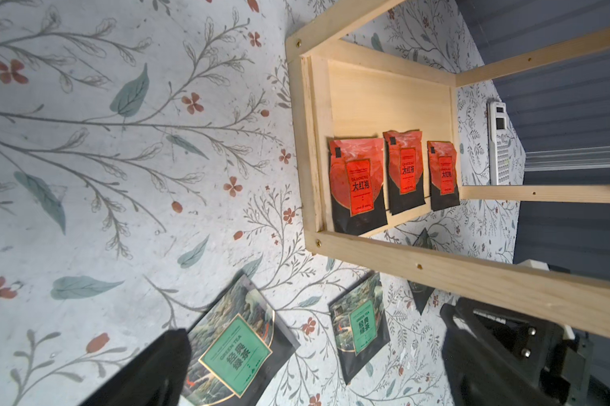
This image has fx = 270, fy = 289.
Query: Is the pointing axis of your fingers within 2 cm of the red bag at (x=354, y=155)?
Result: No
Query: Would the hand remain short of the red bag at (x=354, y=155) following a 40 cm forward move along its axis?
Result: No
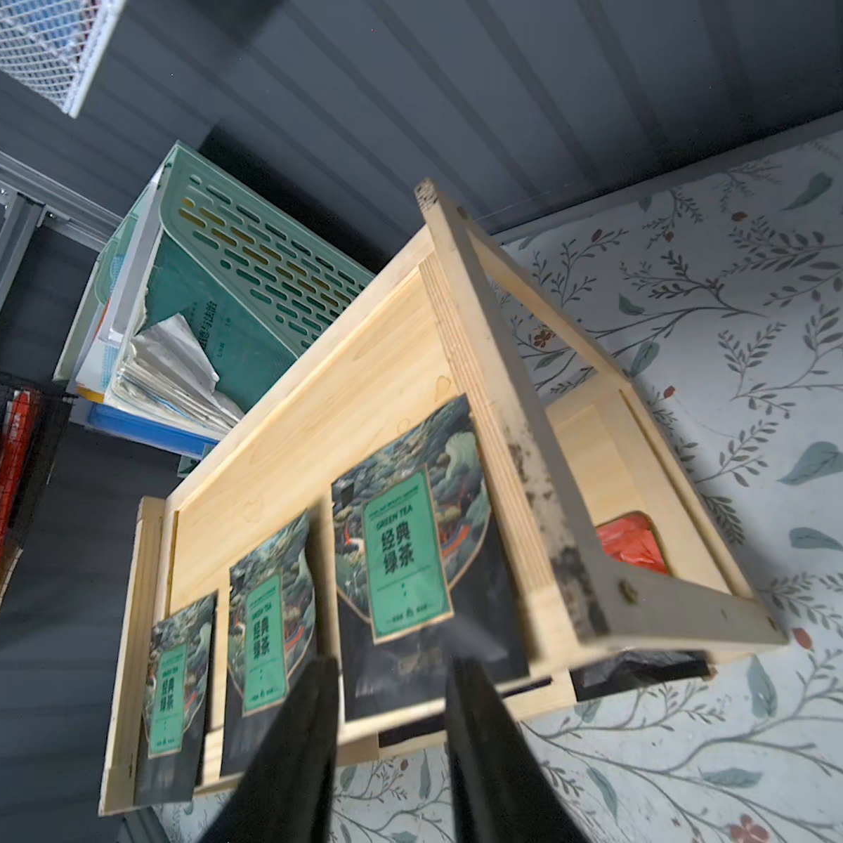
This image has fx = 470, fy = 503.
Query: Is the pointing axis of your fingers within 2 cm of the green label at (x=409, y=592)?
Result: No
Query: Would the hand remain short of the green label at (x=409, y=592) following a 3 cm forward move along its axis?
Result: Yes
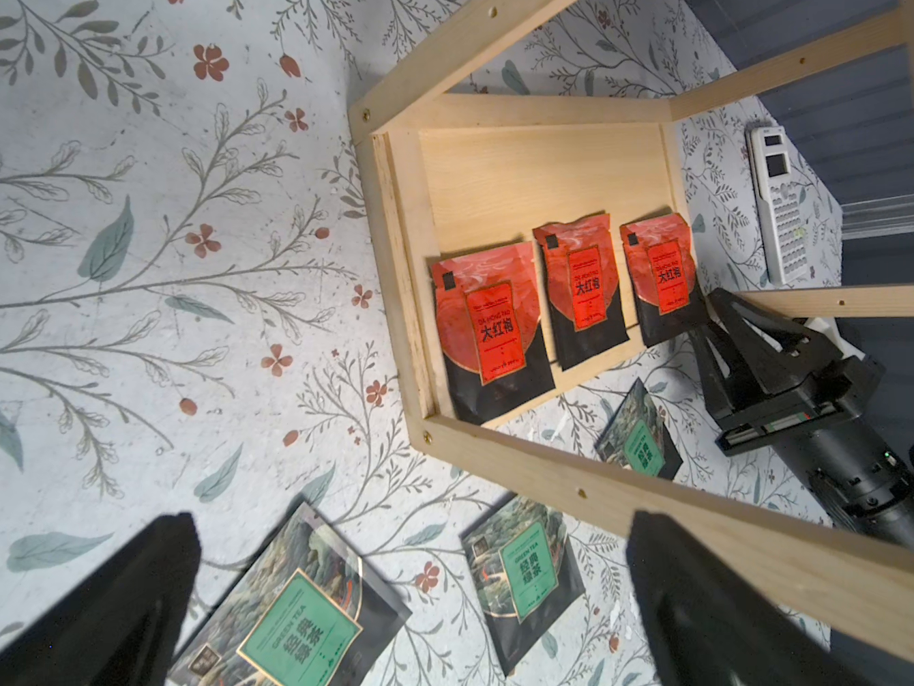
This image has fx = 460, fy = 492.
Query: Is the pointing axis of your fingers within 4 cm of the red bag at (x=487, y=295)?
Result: No
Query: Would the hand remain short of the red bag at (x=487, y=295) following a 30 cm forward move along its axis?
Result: No
